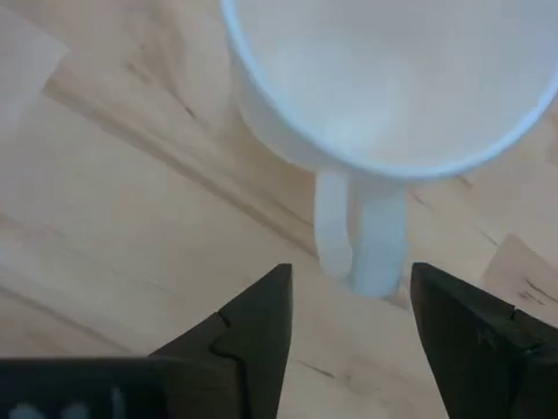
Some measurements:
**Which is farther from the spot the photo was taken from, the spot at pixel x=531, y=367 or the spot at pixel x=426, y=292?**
the spot at pixel x=426, y=292

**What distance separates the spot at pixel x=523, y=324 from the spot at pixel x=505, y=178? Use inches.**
5.8 inches

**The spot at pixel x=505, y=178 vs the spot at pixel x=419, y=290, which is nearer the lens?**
the spot at pixel x=419, y=290

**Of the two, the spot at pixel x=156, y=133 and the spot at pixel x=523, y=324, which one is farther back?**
the spot at pixel x=156, y=133

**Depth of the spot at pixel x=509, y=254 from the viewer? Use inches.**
7.4 inches

